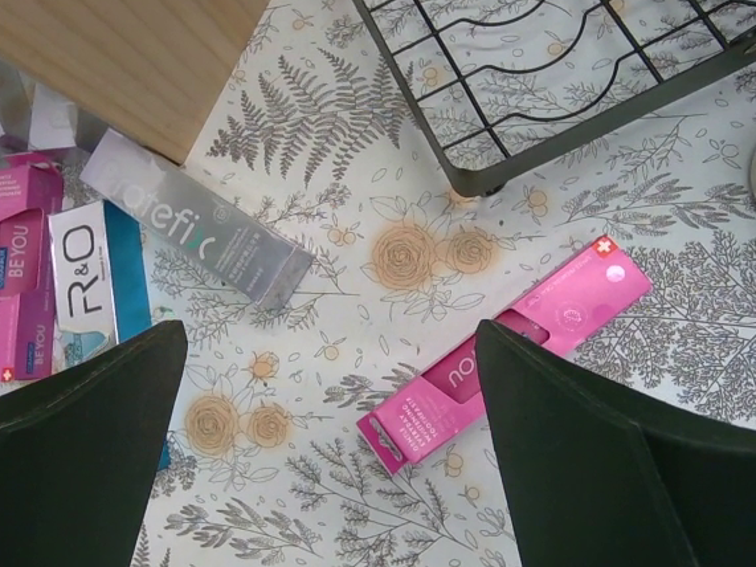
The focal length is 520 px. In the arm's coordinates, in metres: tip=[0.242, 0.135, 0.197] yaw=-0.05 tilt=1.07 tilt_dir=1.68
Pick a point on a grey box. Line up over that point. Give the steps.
Grey box: pixel (201, 228)
Spot straight below the gripper: (413, 346)
Offset right in the picture ≈ -0.127 m
Offset up in the picture ≈ 0.074 m
Picture right, in the arm's axes = (cos(yaw), sin(yaw)) = (cos(-0.05), sin(-0.05)) = (0.999, -0.050)
Picture up, in the arm's axes = (-sin(yaw), cos(yaw)) = (0.050, 0.999)
Move = offset right * picture right + offset up * picture up = -0.127 * (0.999, -0.050) + 0.074 * (0.050, 0.999) = (-0.123, 0.080) m
Goal = tip + move = (0.242, 0.135) + (-0.123, 0.080) = (0.119, 0.215) m
Length of the move = sqrt((-0.123)^2 + 0.080^2) = 0.147 m
Lined up to begin with (within 0.02 m)? 0.147 >= 0.02, so no
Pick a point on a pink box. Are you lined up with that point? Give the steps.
Pink box: pixel (581, 296)
Spot straight below the gripper: (413, 346)
Offset right in the picture ≈ 0.093 m
Offset up in the picture ≈ 0.026 m
Picture right, in the arm's axes = (cos(yaw), sin(yaw)) = (cos(-0.05), sin(-0.05)) = (0.999, -0.050)
Picture up, in the arm's axes = (-sin(yaw), cos(yaw)) = (0.050, 0.999)
Move = offset right * picture right + offset up * picture up = 0.093 * (0.999, -0.050) + 0.026 * (0.050, 0.999) = (0.094, 0.021) m
Goal = tip + move = (0.242, 0.135) + (0.094, 0.021) = (0.336, 0.156) m
Length of the move = sqrt(0.094^2 + 0.021^2) = 0.096 m
Lined up (within 0.02 m)? 0.096 >= 0.02, so no
